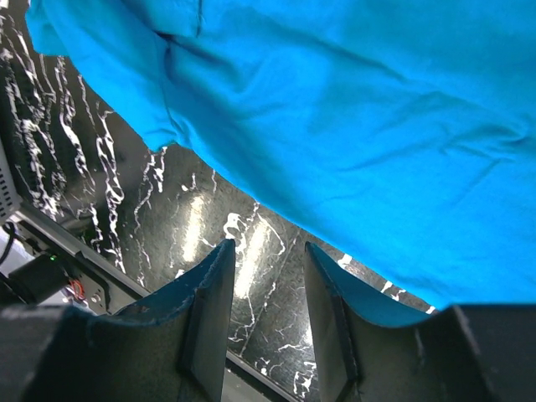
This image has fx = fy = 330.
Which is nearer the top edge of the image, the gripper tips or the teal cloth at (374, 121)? the teal cloth at (374, 121)
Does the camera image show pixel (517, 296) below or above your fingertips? below
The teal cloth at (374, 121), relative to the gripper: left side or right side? right
